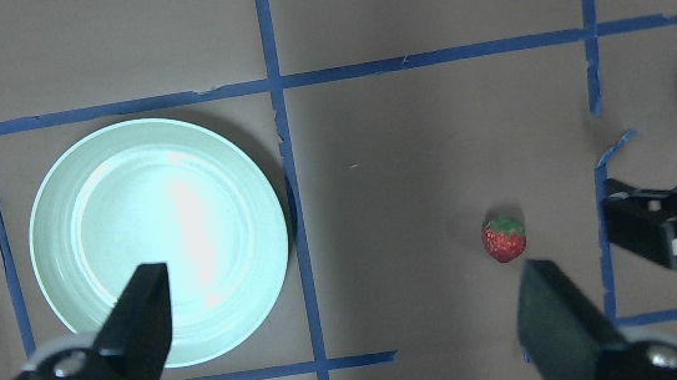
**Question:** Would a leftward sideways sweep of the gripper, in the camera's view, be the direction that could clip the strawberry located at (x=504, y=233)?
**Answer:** No

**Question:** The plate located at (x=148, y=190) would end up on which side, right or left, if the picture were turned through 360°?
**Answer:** Left

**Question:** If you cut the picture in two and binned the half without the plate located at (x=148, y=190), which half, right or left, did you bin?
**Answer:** Right

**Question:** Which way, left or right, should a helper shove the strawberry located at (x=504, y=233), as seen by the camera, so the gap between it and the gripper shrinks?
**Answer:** Left

